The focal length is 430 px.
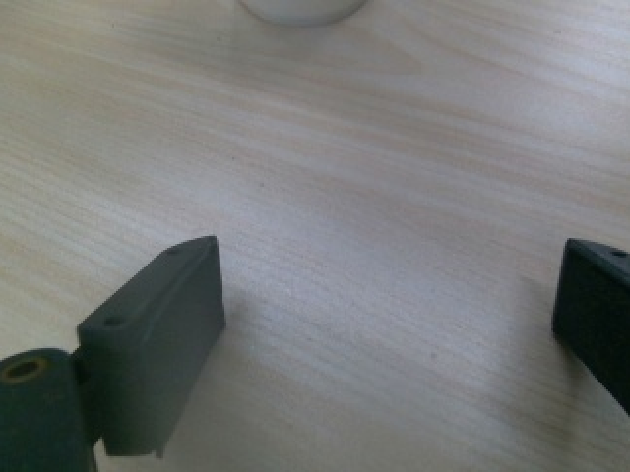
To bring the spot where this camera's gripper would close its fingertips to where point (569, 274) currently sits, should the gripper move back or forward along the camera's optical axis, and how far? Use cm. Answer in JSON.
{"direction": "back", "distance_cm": 3.0}

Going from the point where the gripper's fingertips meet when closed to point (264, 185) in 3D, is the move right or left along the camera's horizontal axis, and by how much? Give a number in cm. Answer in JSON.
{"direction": "left", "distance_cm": 3.2}

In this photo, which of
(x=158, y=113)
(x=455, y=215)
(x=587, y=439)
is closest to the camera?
(x=587, y=439)

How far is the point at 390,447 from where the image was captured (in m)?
0.09

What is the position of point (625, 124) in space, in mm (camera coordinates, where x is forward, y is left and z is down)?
(124, -96, -34)

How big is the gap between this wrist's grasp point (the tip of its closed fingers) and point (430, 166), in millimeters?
34

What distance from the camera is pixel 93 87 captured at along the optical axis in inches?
5.67

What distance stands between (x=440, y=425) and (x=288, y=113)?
9.7 centimetres

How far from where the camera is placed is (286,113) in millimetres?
134

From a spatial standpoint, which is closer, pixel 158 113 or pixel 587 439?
pixel 587 439

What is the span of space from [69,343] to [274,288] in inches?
1.95

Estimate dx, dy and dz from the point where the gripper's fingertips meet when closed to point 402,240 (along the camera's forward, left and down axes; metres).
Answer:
(0.000, -0.005, -0.007)

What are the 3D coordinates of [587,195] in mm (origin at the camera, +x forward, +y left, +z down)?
(114, -77, -11)

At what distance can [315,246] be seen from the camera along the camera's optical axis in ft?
0.37

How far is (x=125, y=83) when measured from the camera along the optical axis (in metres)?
0.14

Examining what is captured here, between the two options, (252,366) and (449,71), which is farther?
(449,71)

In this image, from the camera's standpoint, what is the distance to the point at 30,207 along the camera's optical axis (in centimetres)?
12.4

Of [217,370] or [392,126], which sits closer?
[217,370]

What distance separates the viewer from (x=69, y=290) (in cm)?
11.2

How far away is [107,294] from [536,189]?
0.385 ft

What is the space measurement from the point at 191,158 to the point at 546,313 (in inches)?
4.14

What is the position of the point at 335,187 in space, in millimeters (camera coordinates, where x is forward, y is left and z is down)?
(120, -6, -14)

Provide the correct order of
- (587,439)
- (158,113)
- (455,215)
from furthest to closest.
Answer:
(158,113), (455,215), (587,439)

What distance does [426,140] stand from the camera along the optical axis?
0.413 feet

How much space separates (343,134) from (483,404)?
0.271 feet

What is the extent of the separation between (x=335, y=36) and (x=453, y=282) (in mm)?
96

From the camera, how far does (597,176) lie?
0.381ft
